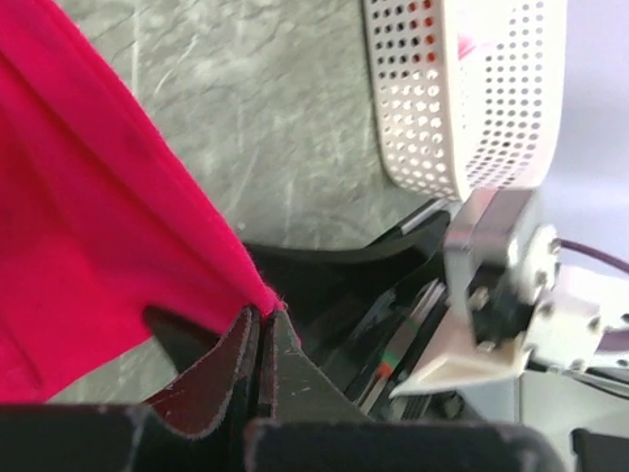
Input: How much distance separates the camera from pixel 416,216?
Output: 515 mm
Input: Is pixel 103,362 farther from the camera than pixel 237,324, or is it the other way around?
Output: pixel 103,362
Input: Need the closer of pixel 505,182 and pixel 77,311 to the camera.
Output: pixel 77,311
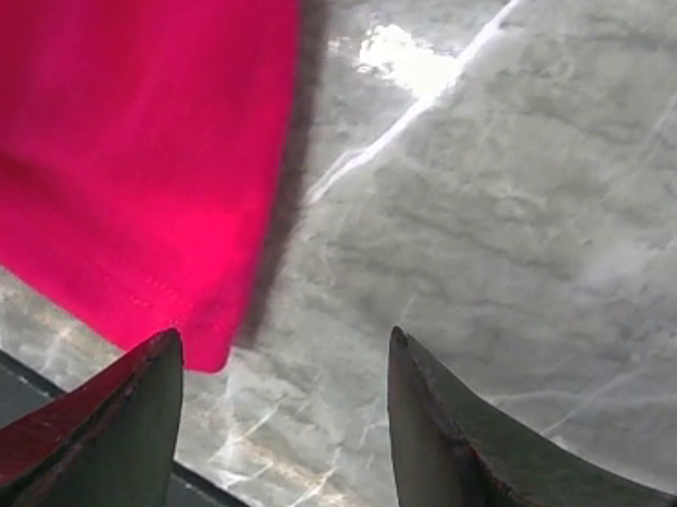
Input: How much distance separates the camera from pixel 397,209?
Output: 162 mm
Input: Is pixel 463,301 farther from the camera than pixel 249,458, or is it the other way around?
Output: pixel 249,458
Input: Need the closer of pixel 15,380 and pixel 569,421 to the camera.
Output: pixel 569,421
